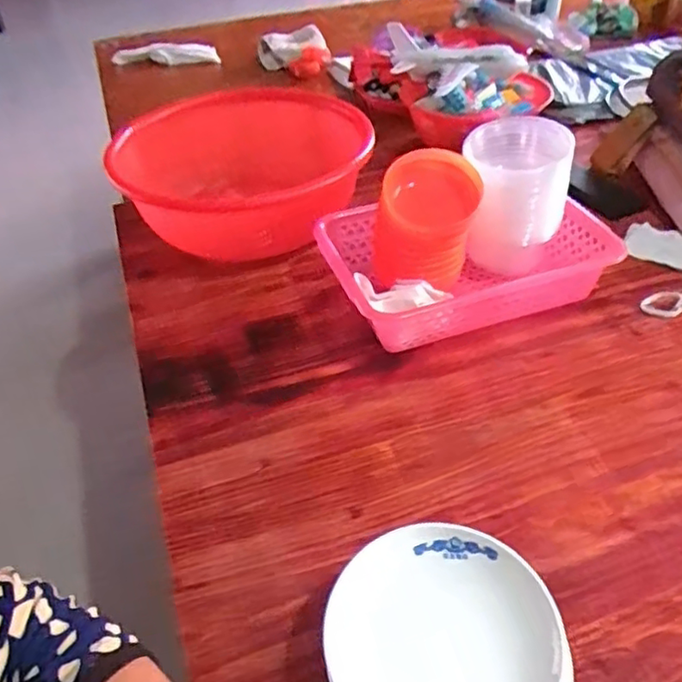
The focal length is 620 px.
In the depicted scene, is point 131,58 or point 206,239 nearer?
point 206,239

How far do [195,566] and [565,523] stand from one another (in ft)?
1.004

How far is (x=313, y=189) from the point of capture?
0.749 metres

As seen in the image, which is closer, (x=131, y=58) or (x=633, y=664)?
(x=633, y=664)

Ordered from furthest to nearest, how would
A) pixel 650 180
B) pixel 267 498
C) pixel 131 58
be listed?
pixel 131 58
pixel 650 180
pixel 267 498

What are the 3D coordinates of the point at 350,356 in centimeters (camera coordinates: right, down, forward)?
(1.1, 1.8, 68.8)

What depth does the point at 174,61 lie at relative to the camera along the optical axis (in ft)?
4.803

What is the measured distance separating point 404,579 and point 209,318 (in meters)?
0.442

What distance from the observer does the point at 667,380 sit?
2.049 feet

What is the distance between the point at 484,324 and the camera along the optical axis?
689 mm

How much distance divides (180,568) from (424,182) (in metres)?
0.471

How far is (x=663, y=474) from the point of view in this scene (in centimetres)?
54.1

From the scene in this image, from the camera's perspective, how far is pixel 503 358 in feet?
2.176

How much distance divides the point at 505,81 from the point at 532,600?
0.898 meters

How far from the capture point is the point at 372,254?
2.597 ft

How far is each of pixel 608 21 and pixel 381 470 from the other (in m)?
1.349

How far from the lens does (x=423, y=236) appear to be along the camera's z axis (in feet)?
2.219

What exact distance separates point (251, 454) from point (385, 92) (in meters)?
0.902

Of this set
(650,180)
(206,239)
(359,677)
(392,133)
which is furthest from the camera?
(392,133)

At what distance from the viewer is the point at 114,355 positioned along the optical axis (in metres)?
1.736

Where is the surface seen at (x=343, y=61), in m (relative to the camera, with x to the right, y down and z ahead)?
(0.005, -0.606, 1.353)

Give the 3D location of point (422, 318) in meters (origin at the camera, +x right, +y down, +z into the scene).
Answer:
(0.082, -0.023, 0.631)

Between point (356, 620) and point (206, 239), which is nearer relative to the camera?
point (356, 620)
